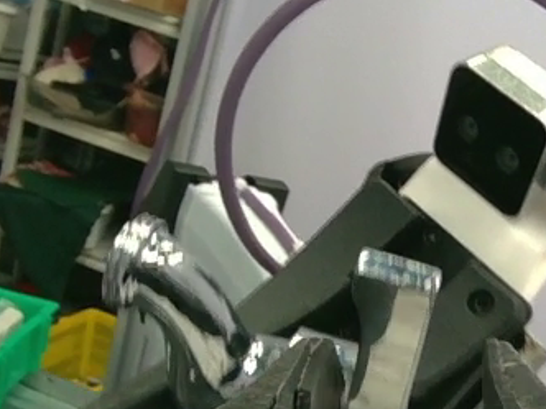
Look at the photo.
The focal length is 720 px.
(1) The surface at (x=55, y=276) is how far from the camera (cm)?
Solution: 237.2 cm
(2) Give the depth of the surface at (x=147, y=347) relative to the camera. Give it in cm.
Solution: 76.3 cm
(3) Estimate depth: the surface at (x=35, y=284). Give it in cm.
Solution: 241.5 cm
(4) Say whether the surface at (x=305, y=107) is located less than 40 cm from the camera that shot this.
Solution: no
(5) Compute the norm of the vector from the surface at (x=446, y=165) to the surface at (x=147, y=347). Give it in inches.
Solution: 22.7 in
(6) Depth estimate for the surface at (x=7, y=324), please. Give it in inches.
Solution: 33.9 in
